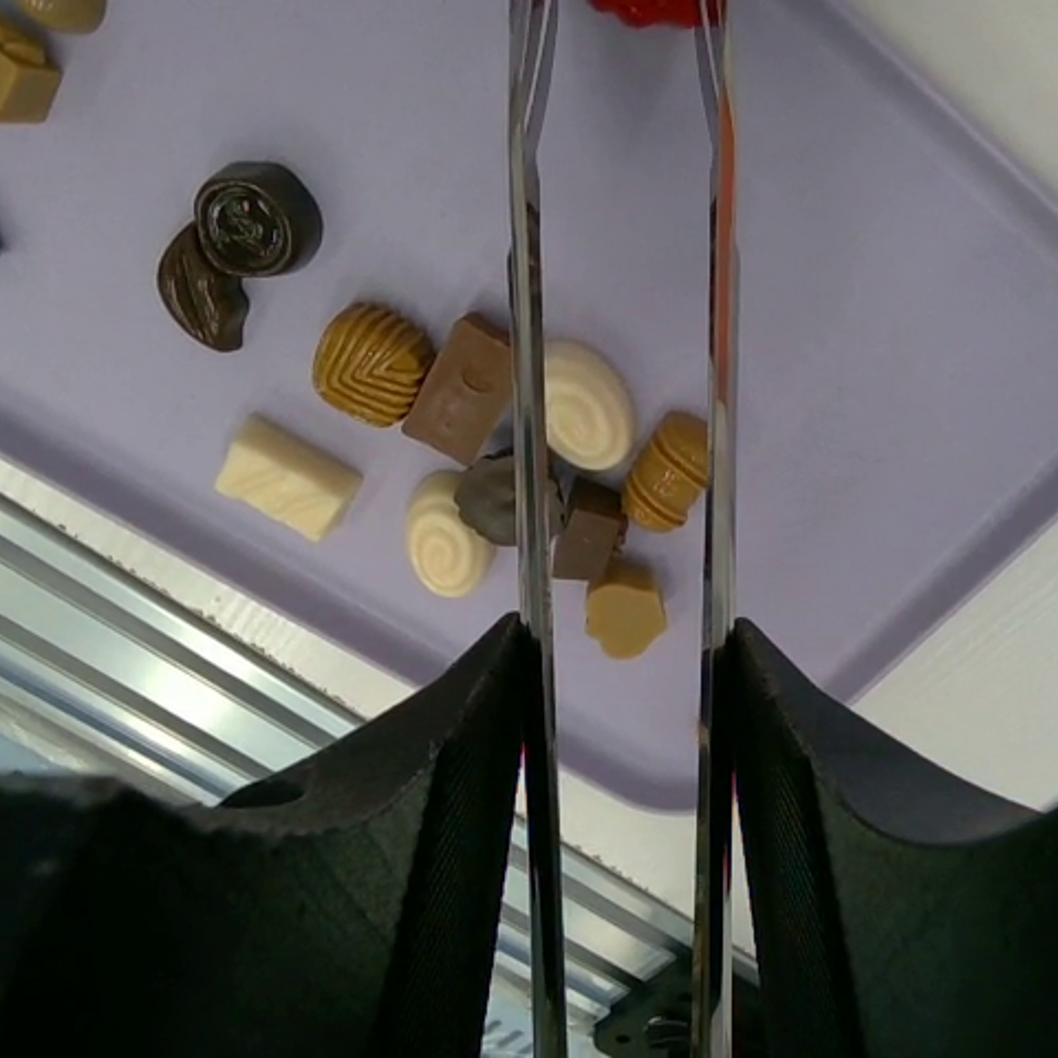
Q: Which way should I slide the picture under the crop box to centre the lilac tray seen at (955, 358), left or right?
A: left
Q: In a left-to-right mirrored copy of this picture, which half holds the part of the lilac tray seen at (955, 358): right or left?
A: left
